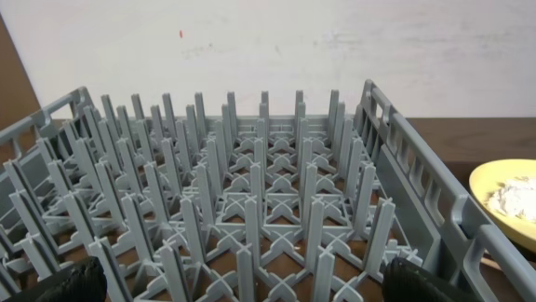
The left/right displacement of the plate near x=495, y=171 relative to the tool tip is 32.6 centimetres right.
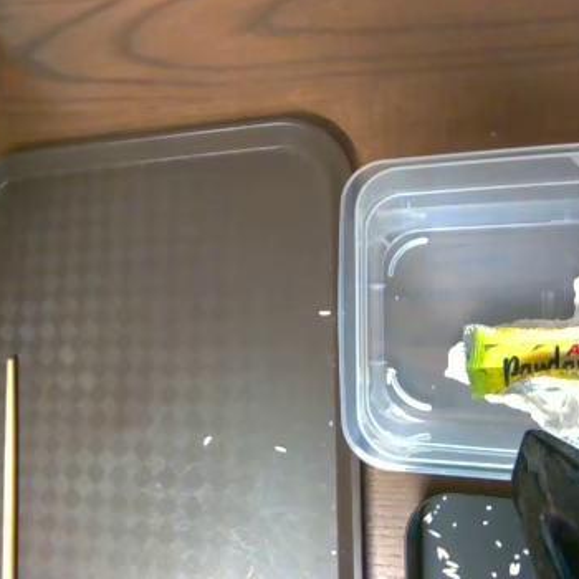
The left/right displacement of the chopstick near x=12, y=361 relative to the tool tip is 17.1 centimetres left.
